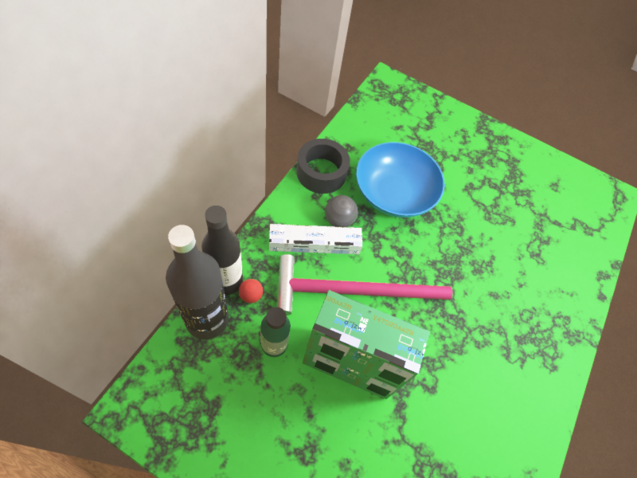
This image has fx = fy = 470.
Prompt: Work out how far the bottle at <275, 332> is from the ball at <251, 291>. Measure in centimeters.
Response: About 13.1 cm

Prompt: From this vantage point, how far off is the bottle at <275, 332> in centimeters?
Response: About 71.2 cm

Prompt: Which one is closer up, point <285, 158> or the ball at <251, 291>?
Response: The ball at <251, 291>

